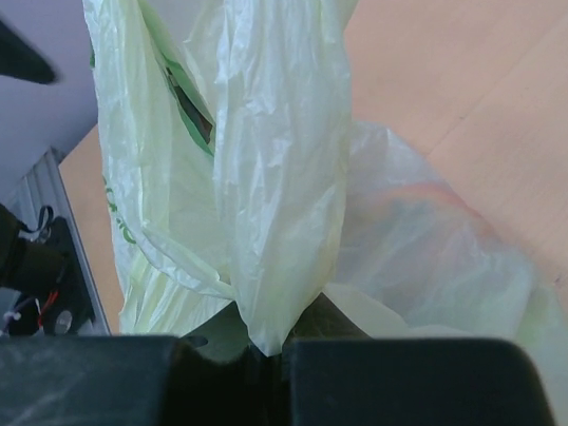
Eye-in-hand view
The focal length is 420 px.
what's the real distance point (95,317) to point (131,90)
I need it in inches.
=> About 17.8 inches.
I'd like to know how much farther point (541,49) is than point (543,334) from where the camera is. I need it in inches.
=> About 3.1 inches.
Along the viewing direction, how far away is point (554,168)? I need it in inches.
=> About 11.2 inches.
